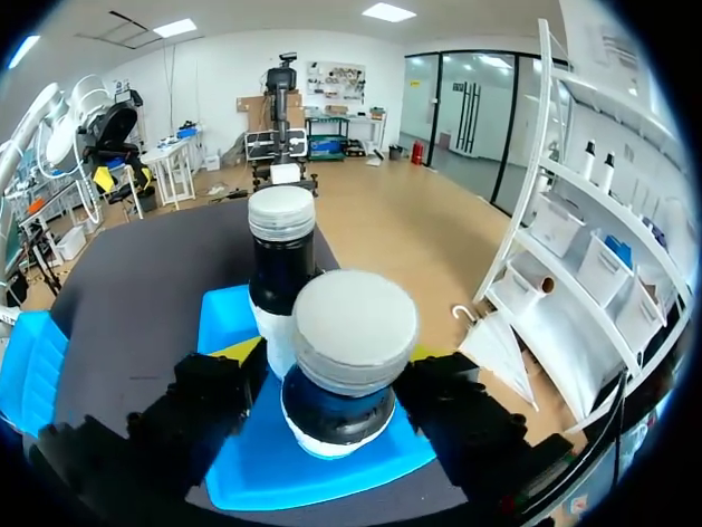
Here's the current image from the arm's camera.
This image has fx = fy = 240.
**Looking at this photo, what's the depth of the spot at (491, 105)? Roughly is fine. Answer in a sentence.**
The spot at (491, 105) is at a depth of 2.3 metres.

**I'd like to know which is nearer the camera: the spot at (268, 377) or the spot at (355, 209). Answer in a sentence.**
Of the spot at (268, 377) and the spot at (355, 209), the camera is closer to the spot at (268, 377).

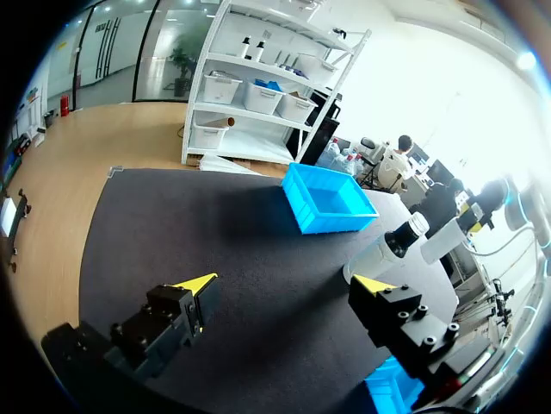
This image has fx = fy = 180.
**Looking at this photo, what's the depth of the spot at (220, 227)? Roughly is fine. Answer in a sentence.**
The spot at (220, 227) is at a depth of 0.3 metres.

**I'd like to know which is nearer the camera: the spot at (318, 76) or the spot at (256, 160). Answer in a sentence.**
Of the spot at (318, 76) and the spot at (256, 160), the camera is closer to the spot at (318, 76).

